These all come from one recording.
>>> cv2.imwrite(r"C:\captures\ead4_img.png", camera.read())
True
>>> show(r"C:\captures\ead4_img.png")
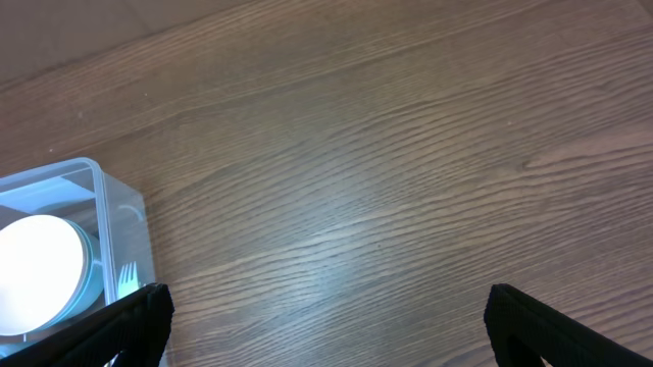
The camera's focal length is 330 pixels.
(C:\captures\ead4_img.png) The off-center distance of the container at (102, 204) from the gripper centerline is 8.5 in left.
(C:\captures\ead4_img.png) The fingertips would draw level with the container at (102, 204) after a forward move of 8.2 in.
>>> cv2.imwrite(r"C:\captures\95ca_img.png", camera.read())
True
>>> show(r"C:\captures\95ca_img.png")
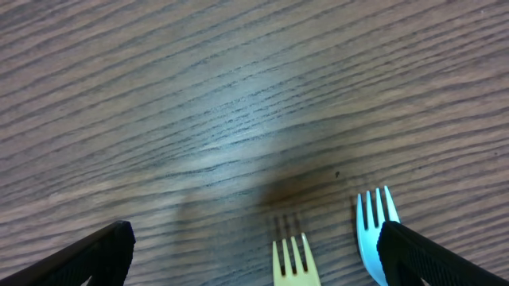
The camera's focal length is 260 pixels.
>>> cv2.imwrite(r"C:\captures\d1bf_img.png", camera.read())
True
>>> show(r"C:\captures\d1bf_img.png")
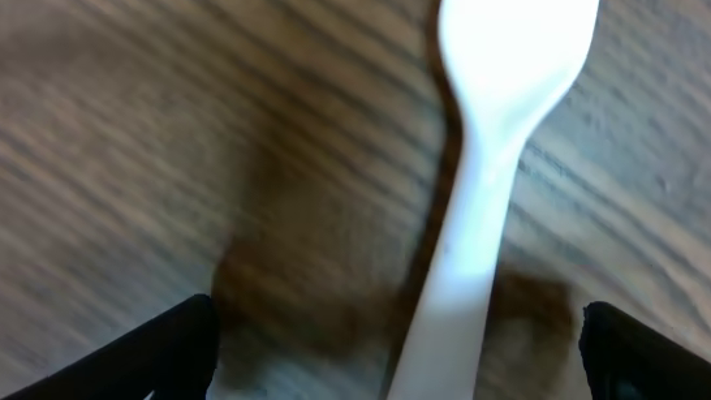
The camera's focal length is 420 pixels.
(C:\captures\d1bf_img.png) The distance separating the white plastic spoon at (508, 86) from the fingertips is 2.2 in.
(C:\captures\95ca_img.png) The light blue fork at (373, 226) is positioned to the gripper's right.
